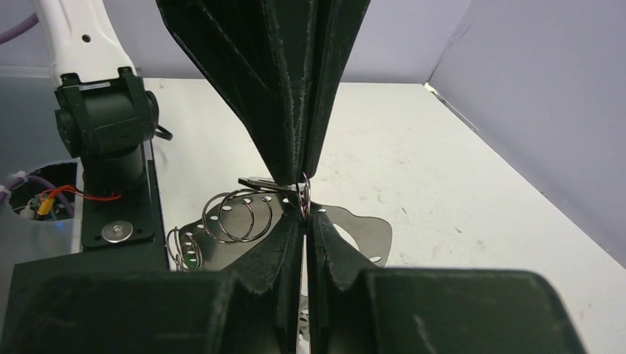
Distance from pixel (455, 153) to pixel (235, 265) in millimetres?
Pixel (455, 153) lies at a distance from pixel (235, 265) of about 687 millimetres.
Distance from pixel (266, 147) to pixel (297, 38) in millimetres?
Pixel (266, 147) lies at a distance from pixel (297, 38) of about 43 millimetres.
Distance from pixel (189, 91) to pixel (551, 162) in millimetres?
Pixel (189, 91) lies at a distance from pixel (551, 162) of about 755 millimetres.
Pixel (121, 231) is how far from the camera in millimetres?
Seen from the camera, pixel (121, 231) lies at a depth of 354 millimetres.
